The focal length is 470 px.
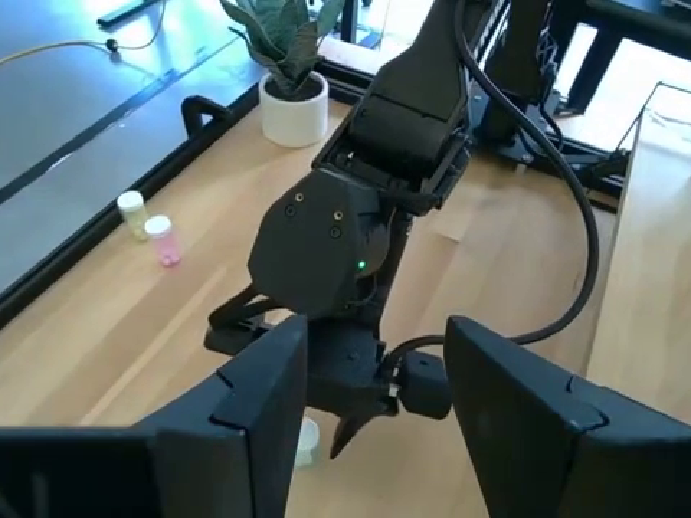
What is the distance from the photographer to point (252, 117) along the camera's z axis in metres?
0.736

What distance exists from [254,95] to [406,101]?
51.9 cm

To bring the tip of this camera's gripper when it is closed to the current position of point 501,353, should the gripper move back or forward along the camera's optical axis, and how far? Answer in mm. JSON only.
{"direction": "back", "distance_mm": 24}

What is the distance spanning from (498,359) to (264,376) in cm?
4.1

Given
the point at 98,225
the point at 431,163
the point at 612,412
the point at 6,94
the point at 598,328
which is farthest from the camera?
the point at 6,94

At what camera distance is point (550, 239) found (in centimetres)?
60.6

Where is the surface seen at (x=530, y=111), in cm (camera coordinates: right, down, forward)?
(28.5, -22.8, 72.6)

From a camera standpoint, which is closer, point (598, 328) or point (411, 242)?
point (598, 328)

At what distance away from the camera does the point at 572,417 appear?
0.206 ft

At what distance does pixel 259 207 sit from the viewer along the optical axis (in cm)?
61.3

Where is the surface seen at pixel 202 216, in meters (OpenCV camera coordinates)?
(-0.186, -0.055, 0.598)

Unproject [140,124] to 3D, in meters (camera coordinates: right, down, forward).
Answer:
(-0.956, -0.626, 2.136)

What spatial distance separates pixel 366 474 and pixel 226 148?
1.596 ft

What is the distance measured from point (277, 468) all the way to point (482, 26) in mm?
293

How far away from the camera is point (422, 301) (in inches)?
21.03

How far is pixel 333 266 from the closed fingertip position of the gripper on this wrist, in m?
0.131

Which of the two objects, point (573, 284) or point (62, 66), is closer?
point (573, 284)

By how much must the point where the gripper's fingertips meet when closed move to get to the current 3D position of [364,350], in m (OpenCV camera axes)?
(0.005, 0.037, 0.183)

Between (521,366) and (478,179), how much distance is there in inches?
24.71

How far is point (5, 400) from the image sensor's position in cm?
43.2

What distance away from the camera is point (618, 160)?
64.2 cm

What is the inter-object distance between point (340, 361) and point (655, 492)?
0.243 metres

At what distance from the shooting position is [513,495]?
72 millimetres

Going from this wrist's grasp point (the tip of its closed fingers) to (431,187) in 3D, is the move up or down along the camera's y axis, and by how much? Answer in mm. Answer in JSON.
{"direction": "up", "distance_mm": 63}

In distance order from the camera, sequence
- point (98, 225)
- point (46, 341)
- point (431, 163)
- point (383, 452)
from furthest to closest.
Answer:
point (98, 225)
point (46, 341)
point (383, 452)
point (431, 163)

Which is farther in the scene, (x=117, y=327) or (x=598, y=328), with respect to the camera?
(x=117, y=327)

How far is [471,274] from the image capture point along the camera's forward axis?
1.846 feet
